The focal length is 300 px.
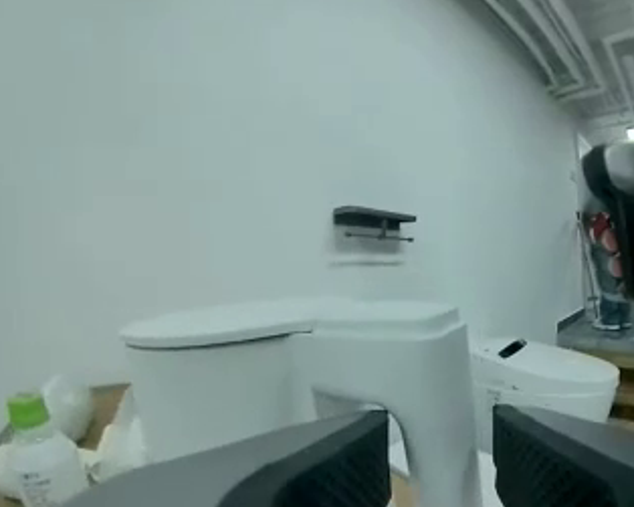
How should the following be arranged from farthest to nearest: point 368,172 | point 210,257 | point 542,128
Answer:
point 542,128
point 368,172
point 210,257

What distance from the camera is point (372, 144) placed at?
3.619 feet

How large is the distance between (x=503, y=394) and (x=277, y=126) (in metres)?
1.205

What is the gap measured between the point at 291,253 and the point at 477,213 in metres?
0.962

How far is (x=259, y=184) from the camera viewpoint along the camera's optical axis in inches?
36.33

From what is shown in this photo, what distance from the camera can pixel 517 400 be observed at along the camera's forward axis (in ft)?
2.792

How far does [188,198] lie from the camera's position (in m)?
0.840

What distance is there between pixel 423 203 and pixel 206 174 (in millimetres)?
789

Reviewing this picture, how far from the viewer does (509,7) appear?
143.0 cm

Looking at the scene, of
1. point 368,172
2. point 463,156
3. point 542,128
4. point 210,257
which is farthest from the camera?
point 542,128

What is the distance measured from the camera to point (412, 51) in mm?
1239

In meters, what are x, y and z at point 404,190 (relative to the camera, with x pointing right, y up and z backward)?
(0.328, 0.250, -1.156)

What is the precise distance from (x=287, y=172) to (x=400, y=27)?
3.049 ft

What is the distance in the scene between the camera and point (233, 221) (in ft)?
2.904

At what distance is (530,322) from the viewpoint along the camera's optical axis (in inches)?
60.22

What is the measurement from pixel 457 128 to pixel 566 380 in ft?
4.085

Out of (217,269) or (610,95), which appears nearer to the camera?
(217,269)

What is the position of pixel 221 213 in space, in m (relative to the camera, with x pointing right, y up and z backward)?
(-0.259, 0.107, -0.873)

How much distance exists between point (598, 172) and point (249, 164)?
0.898m

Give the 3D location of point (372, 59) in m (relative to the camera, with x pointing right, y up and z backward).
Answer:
(0.167, 0.779, -1.129)

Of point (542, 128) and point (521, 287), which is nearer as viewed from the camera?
point (521, 287)

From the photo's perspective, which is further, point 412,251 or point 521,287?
point 521,287

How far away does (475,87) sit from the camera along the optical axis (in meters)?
1.440
